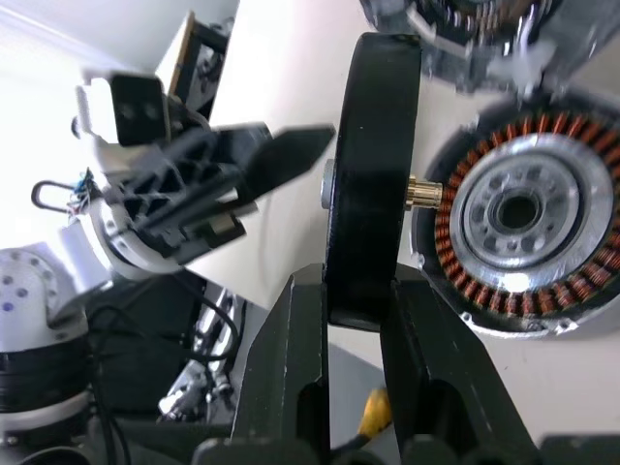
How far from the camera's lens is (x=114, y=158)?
0.20 metres

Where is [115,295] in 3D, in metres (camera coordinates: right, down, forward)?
(-0.127, 0.041, 0.255)

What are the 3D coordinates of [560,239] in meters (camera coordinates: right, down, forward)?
(0.090, 0.002, 0.134)

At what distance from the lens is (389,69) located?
8.3cm

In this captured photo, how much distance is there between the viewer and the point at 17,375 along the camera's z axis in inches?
9.09

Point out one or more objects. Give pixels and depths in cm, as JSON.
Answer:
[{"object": "motor housing", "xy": [518, 233], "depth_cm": 14.5}, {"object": "spoked rotor", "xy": [370, 174], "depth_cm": 7.8}]

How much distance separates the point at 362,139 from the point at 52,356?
0.26 m

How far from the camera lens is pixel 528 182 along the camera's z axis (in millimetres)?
145

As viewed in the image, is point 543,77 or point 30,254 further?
point 30,254

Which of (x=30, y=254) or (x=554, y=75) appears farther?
(x=30, y=254)

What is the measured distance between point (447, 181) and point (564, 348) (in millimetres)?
79

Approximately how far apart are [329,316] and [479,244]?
9.7cm

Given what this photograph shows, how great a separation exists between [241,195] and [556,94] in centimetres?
15.1

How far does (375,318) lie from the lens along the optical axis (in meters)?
0.08

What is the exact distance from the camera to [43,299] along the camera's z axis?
23.0cm

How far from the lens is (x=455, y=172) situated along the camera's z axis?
0.17 metres

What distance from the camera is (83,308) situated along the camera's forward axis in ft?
0.82

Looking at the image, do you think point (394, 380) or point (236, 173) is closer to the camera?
point (394, 380)
